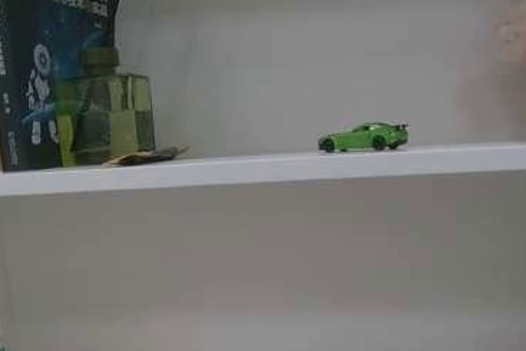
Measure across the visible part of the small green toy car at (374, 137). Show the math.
Physical size ~ 7.9 cm
Edges: (320, 139), (407, 136)
Apparent size = sqrt((407 - 320)**2 + (139 - 136)**2) = 87 px
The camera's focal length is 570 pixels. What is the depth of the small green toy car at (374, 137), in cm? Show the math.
Depth = focal length * physical size / apparent size = 570 * 7.9 / 87 = 51.8 cm
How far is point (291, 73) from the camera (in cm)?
66.8
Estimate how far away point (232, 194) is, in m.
0.704
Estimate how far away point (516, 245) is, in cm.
67.7
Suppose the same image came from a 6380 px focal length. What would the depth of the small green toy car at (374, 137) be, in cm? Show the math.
Depth = focal length * physical size / apparent size = 6380 * 7.9 / 87 = 579.3 cm
